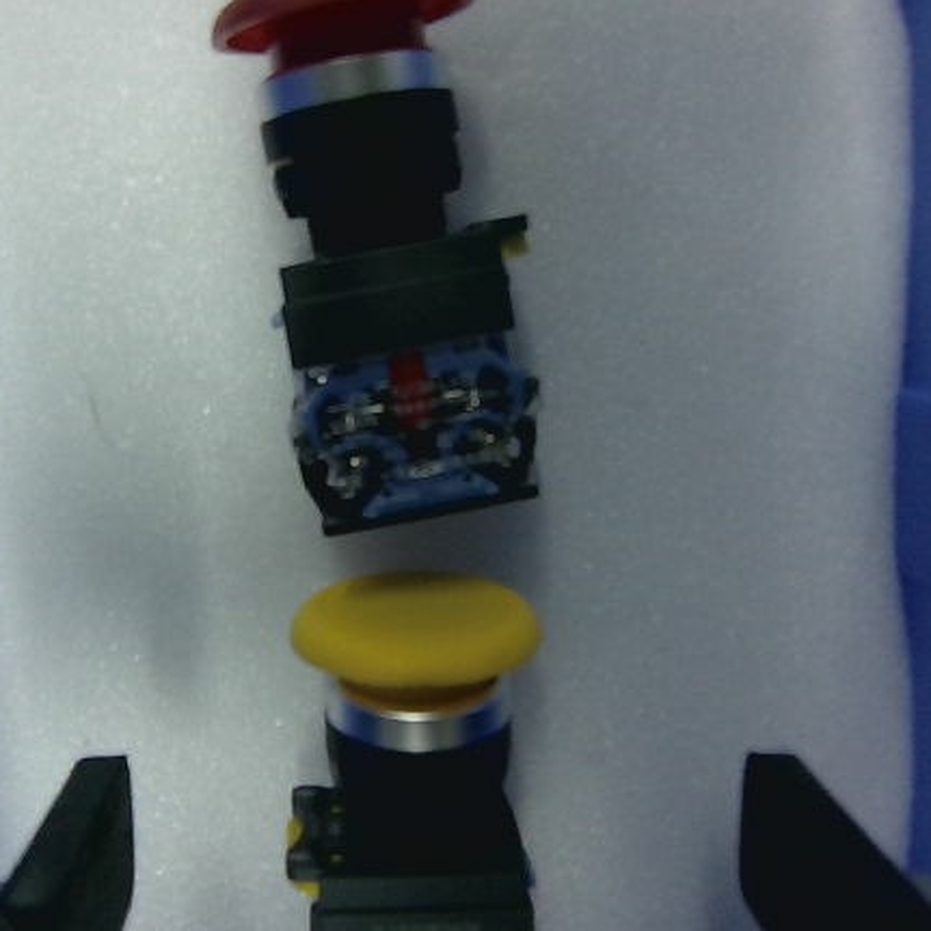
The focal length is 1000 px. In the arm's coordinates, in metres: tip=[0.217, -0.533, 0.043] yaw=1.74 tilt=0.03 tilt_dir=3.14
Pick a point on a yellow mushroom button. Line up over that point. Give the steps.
Yellow mushroom button: pixel (417, 640)
Spot straight below the gripper: (446, 775)
Gap right in the picture ≈ -0.004 m
Gap up in the picture ≈ 0.024 m
Picture right, in the arm's axes = (cos(yaw), sin(yaw)) = (cos(1.74), sin(1.74)) = (-0.168, 0.986)
Picture up, in the arm's axes = (-sin(yaw), cos(yaw)) = (-0.986, -0.168)
Move = gap right × picture right + gap up × picture up = -0.004 × (-0.168, 0.986) + 0.024 × (-0.986, -0.168) = (-0.023, -0.008) m
Target = tip + move = (0.217, -0.533) + (-0.023, -0.008) = (0.194, -0.541) m
Distance to move = √((-0.023)² + (-0.008)²) = 0.024 m
Lined up before the move (within 0.02 m)? 0.024 ≥ 0.02, so no
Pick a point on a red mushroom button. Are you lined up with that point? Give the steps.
Red mushroom button: pixel (342, 14)
Spot straight below the gripper: (446, 775)
Gap right in the picture ≈ -0.014 m
Gap up in the picture ≈ 0.114 m
Picture right, in the arm's axes = (cos(yaw), sin(yaw)) = (cos(1.74), sin(1.74)) = (-0.168, 0.986)
Picture up, in the arm's axes = (-sin(yaw), cos(yaw)) = (-0.986, -0.168)
Move = gap right × picture right + gap up × picture up = -0.014 × (-0.168, 0.986) + 0.114 × (-0.986, -0.168) = (-0.110, -0.033) m
Target = tip + move = (0.217, -0.533) + (-0.110, -0.033) = (0.107, -0.566) m
Distance to move = √((-0.110)² + (-0.033)²) = 0.115 m
Lined up (within 0.02 m)? 0.115 ≥ 0.02, so no
